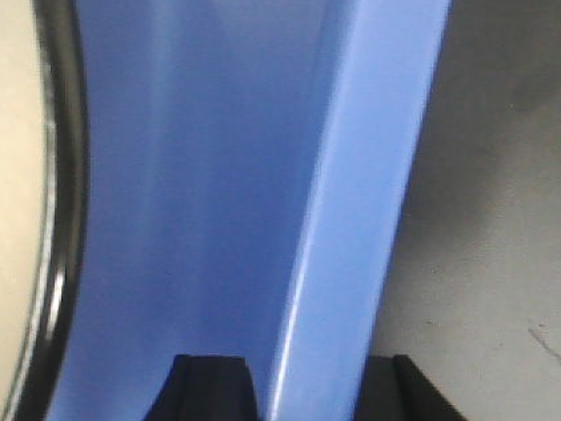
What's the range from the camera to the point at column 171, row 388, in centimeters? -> Estimated at 9.7 cm.
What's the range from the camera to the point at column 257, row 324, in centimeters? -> Estimated at 17.2 cm.
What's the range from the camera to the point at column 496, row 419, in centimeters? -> Estimated at 25.8 cm.
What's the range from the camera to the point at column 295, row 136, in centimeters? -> Estimated at 16.6 cm.
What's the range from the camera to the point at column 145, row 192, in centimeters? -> Estimated at 17.1 cm.
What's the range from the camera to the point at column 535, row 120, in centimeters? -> Estimated at 25.4 cm.
